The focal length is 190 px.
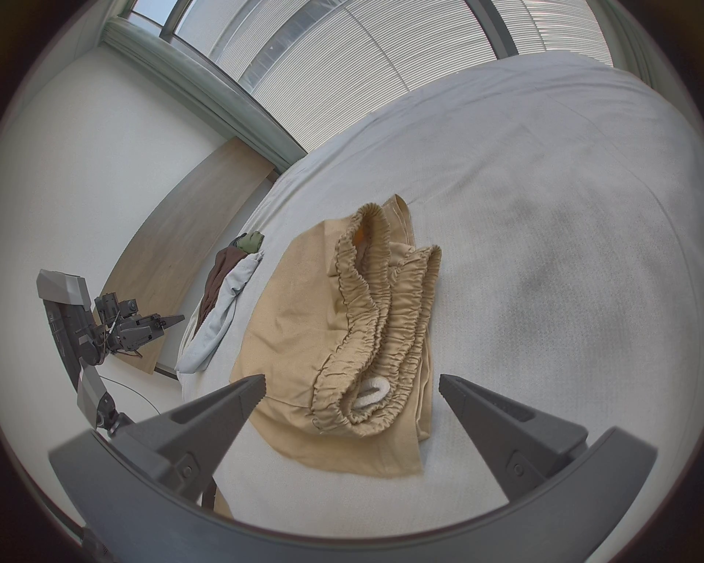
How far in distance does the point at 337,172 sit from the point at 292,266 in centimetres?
32.8

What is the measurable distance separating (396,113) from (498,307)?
674mm

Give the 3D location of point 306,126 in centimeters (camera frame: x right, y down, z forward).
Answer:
(-29.3, -102.1, 101.5)

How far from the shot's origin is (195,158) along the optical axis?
0.857 m

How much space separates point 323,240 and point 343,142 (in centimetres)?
70.0

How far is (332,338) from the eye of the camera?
0.486 feet

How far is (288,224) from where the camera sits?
1.540 ft

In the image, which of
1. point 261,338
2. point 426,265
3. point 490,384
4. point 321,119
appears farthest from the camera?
point 321,119

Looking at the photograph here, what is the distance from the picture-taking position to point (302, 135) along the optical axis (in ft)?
3.512

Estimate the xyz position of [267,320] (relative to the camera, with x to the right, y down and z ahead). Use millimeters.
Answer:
(-101, 45, 214)

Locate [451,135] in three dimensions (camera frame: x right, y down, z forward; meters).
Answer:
(0.160, -0.235, 0.235)

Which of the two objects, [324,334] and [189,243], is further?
[189,243]

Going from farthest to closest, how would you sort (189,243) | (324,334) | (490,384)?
(189,243) > (324,334) > (490,384)

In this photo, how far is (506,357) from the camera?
0.288ft

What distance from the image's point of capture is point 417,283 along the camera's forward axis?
12.2 cm

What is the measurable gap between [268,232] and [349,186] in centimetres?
35.5

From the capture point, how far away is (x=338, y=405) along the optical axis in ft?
0.294

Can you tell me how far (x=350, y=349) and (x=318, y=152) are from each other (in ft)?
3.590

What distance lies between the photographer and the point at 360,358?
0.366ft

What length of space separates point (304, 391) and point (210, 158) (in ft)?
4.719

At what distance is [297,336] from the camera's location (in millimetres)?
178

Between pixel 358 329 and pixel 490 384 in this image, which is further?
pixel 358 329

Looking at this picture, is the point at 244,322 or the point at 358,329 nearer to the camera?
the point at 358,329
